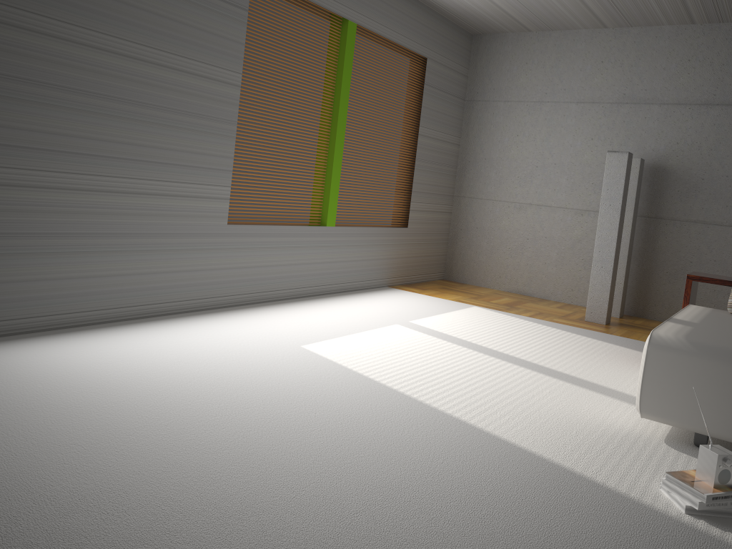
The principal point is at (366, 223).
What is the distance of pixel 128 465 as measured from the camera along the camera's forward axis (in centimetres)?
224

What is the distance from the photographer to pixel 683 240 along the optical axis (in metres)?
6.63

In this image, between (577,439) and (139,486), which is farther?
(577,439)

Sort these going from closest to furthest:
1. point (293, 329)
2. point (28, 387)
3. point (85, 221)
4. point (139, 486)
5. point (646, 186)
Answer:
point (139, 486) → point (28, 387) → point (85, 221) → point (293, 329) → point (646, 186)

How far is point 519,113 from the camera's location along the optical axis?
25.1ft

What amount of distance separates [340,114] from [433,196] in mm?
2139

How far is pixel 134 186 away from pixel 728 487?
3.64 m

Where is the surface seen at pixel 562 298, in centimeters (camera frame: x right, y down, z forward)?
(227, 86, 733)

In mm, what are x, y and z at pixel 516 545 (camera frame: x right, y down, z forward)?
(478, 1020, 2007)

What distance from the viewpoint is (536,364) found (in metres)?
4.33

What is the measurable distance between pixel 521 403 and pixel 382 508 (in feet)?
4.99

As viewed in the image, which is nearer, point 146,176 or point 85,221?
point 85,221

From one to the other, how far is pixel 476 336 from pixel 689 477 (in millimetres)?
2580

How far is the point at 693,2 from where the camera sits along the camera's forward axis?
5.96m

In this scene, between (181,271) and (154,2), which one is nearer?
(154,2)

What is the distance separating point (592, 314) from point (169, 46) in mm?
4560

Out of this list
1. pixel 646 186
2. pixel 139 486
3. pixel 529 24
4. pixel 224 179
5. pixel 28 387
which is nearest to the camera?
pixel 139 486

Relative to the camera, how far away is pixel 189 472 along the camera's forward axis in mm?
2246

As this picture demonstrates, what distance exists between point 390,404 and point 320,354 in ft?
2.91

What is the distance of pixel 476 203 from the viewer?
7.94 meters

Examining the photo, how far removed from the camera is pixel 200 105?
4558mm

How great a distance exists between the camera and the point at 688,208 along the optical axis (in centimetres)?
661

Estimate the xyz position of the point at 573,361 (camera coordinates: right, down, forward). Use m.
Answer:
(1.49, 0.99, 4.53)
